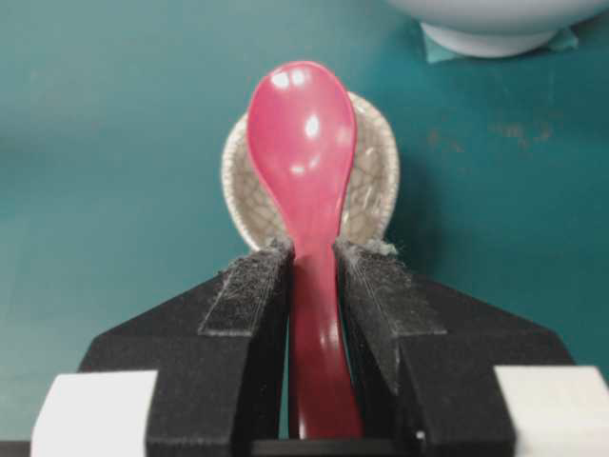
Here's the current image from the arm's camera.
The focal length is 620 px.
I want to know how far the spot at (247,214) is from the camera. ~23.4 cm.
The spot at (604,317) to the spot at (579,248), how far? ~2.9 cm.
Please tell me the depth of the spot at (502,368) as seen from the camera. ~8.4 cm.
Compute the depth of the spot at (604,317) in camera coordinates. ~21.1 cm.
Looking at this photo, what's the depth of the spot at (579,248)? ~22.8 cm.
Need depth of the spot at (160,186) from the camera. ~27.3 cm.
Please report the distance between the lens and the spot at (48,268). ~25.5 cm.
